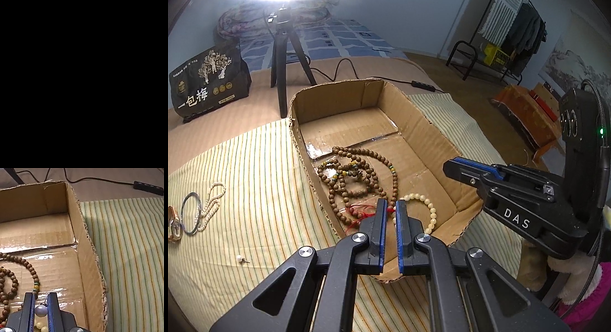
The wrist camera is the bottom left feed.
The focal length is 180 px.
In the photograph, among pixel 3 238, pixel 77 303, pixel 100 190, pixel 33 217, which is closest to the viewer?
pixel 77 303

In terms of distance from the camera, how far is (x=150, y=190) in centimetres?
34.9

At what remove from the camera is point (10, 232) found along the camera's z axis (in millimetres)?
272

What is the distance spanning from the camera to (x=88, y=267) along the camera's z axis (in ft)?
0.612

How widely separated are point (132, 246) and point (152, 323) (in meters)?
0.112

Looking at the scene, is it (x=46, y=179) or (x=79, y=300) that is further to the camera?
(x=46, y=179)

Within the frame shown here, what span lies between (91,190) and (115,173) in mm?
104

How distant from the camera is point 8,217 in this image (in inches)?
11.20

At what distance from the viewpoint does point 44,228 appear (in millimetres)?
274

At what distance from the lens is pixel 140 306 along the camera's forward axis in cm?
19.6

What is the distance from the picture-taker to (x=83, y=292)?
8.09 inches

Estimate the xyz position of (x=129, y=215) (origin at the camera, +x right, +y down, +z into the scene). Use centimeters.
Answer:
(8.4, -5.7, 29.3)

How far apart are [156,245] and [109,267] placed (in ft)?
0.272

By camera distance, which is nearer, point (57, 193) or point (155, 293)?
point (155, 293)

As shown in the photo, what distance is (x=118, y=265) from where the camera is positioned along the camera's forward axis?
23.2 centimetres

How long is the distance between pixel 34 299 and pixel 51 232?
0.553 ft

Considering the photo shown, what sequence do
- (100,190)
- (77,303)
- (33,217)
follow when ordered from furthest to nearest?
(100,190)
(33,217)
(77,303)

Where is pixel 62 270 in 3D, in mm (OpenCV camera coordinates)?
(-25, 27, 226)

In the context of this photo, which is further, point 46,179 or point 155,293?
point 46,179

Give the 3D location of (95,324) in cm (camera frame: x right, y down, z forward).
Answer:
(1.5, 6.9, 15.7)

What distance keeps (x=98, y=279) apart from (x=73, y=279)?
0.068 metres

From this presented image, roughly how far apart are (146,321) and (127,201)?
0.218 m

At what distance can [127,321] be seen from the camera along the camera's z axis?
18.5 cm
